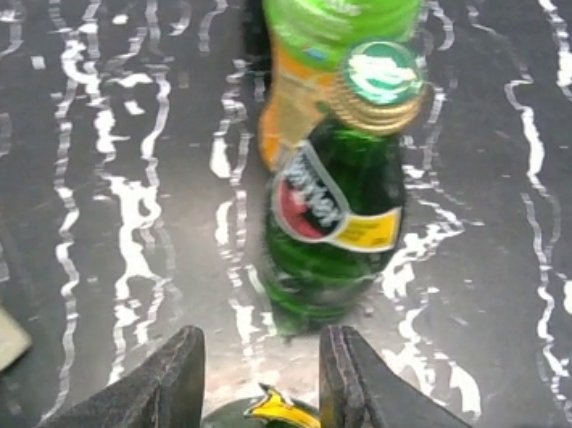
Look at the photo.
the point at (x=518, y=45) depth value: 0.435 m
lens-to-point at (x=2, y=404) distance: 0.324 m
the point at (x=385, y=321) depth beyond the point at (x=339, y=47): 0.098 m
